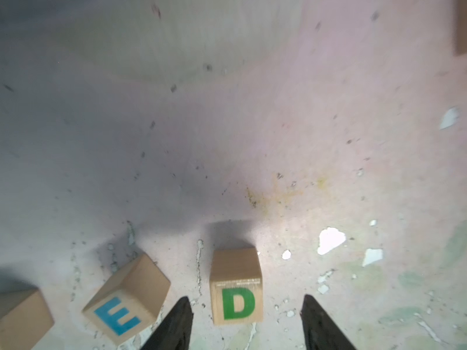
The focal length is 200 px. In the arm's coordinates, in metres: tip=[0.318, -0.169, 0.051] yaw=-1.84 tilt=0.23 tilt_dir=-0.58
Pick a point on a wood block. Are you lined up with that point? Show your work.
Wood block: at (235, 280)
Where the gripper would land: (244, 282)
Gap right in the picture ≈ -0.004 m
Gap up in the picture ≈ 0.001 m
Picture right, in the arm's axes = (cos(yaw), sin(yaw)) = (cos(-1.84), sin(-1.84)) = (-0.266, -0.964)
Picture up, in the arm's axes = (-sin(yaw), cos(yaw)) = (0.964, -0.266)
Move = gap right * picture right + gap up * picture up = -0.004 * (-0.266, -0.964) + 0.001 * (0.964, -0.266) = (0.002, 0.004) m
Goal = tip + move = (0.318, -0.169) + (0.002, 0.004) = (0.320, -0.165) m
Distance to move = sqrt(0.002^2 + 0.004^2) = 0.004 m
Lined up (within 0.02 m)? 0.004 < 0.02, so yes
